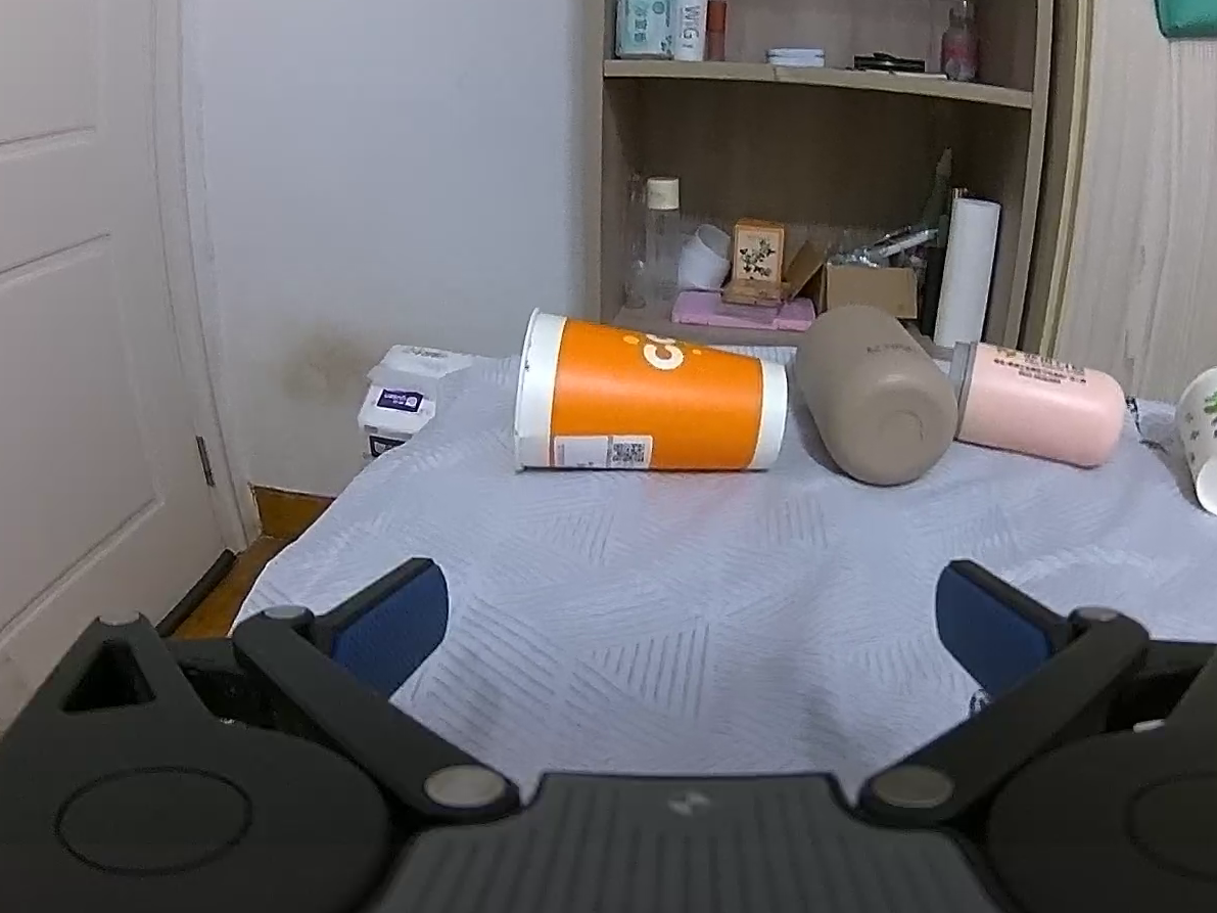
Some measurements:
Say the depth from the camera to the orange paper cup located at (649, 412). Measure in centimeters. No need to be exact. 39 cm.
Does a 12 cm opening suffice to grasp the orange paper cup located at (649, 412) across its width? Yes.
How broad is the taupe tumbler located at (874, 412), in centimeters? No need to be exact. 7 cm.
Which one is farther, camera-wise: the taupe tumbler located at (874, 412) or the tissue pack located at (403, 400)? The tissue pack.
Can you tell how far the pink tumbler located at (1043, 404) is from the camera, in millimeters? 423 mm.
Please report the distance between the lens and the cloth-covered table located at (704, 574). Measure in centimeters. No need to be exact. 33 cm.
